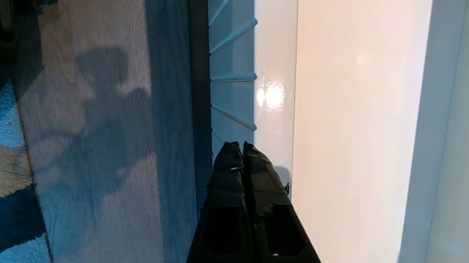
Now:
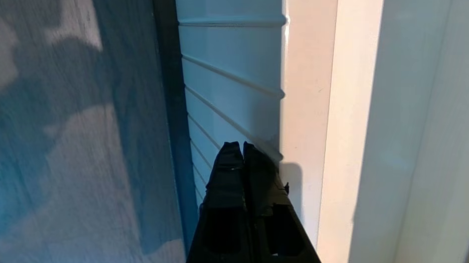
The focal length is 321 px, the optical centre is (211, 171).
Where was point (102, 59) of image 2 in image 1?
[174, 108]
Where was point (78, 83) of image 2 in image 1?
[151, 126]
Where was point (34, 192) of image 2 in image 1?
[100, 217]
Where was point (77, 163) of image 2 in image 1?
[140, 195]
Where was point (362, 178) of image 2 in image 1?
[406, 224]
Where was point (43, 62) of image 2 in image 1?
[126, 107]
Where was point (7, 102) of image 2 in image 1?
[93, 137]
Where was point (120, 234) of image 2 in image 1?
out of view
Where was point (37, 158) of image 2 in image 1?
[108, 186]
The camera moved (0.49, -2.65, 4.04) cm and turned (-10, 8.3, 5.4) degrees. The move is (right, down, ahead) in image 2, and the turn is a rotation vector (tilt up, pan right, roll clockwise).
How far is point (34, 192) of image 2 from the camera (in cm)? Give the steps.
Same point in image 1: (100, 217)
Lens distortion: small
Without the rotation = (100, 217) rotated by (10, -8.3, -5.4) degrees = (49, 175)
Shift in y = 175 − 192 = -17 px
Pixels from centre = 175 − 171 = 4 px
Depth = (focal length × move down − pixels from centre × move ahead) / shift = (321 × (-2.65) − 4 × 4.04) / (-17) = (-850.65 − 16.16) / (-17) = -866.81 / (-17) = 51.0 cm
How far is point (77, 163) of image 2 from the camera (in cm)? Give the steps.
Same point in image 1: (140, 195)
Lens distortion: small
Without the rotation = (140, 195) rotated by (10, -8.3, -5.4) degrees = (89, 148)
Shift in y = 148 − 163 = -15 px
Pixels from centre = 148 − 171 = -23 px
Depth = (focal length × move down − pixels from centre × move ahead) / shift = (321 × (-2.65) − (-23) × 4.04) / (-15) = (-850.65 − (-92.92)) / (-15) = -757.73 / (-15) = 50.5 cm
